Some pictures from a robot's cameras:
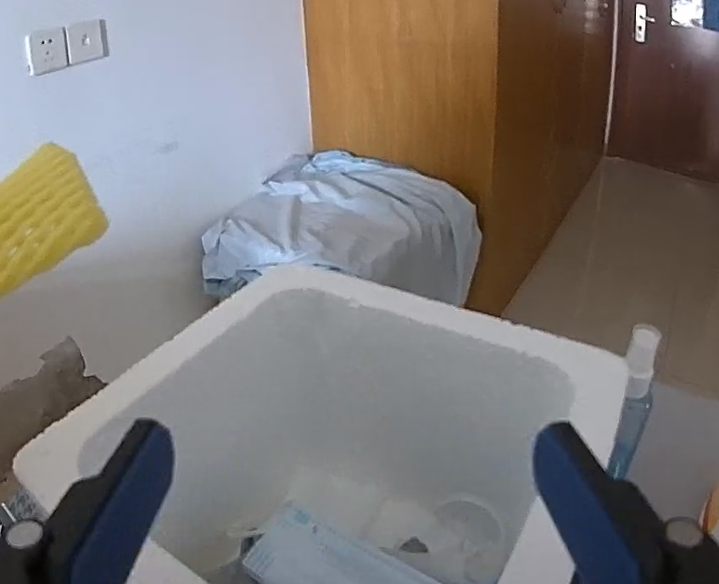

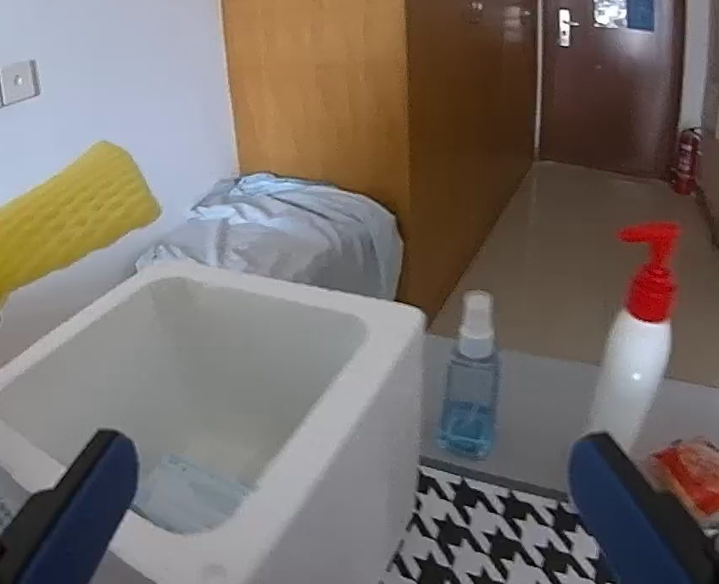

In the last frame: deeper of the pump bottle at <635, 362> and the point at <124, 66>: the point at <124, 66>
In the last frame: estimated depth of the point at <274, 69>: 1.383 m
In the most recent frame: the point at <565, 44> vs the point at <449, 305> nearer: the point at <449, 305>
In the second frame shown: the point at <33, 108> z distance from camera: 0.921 m
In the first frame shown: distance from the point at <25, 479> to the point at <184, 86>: 1.140 m
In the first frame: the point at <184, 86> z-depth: 1.101 m
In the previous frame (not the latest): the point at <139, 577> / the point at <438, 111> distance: 1.322 m
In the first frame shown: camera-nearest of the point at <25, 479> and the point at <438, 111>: the point at <25, 479>
